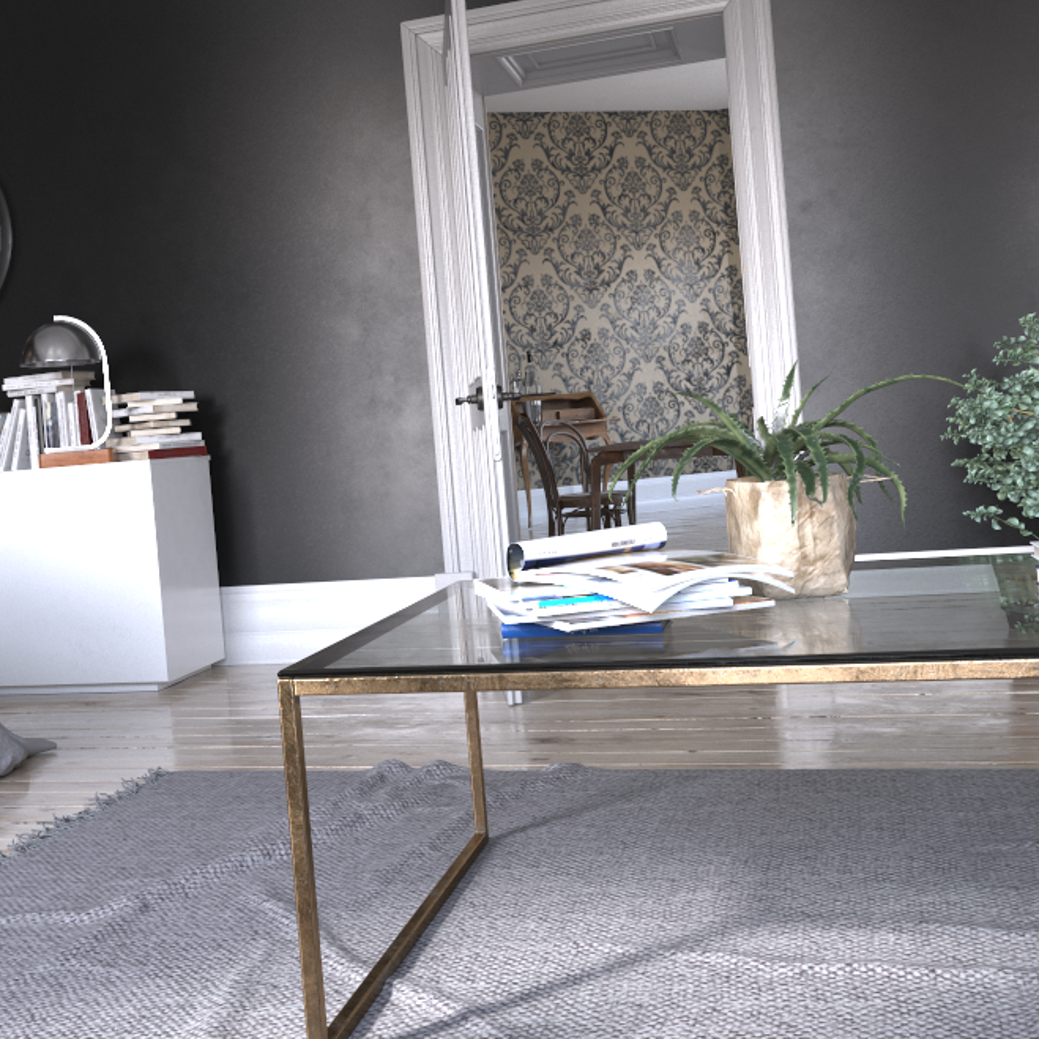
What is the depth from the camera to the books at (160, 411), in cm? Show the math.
Edge pixels: (113, 413), (197, 409)
Real span parallel to the image plane ~ 34.3 cm
Span in pixels = sqrt((197 - 113)**2 + (413 - 409)**2) = 84 px
Focal length ~ 1400 px
Distance = focal length * real span / span in pixels = 1400 * 34.3 / 84 = 571.7 cm
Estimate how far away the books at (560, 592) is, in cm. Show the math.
Edge pixels: (475, 592), (749, 593)
Real span parallel to the image plane ~ 40.9 cm
Span in pixels = sqrt((749 - 475)**2 + (593 - 592)**2) = 274 px
Distance = focal length * real span / span in pixels = 1400 * 40.9 / 274 = 209.0 cm
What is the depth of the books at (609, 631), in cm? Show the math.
Edge pixels: (501, 631), (663, 629)
Real span parallel to the image plane ~ 24.4 cm
Span in pixels = sqrt((663 - 501)**2 + (631 - 629)**2) = 162 px
Distance = focal length * real span / span in pixels = 1400 * 24.4 / 162 = 210.9 cm
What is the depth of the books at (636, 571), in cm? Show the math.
Edge pixels: (513, 545), (793, 590)
Real span parallel to the image plane ~ 42.1 cm
Span in pixels = sqrt((793 - 513)**2 + (590 - 545)**2) = 284 px
Distance = focal length * real span / span in pixels = 1400 * 42.1 / 284 = 207.5 cm
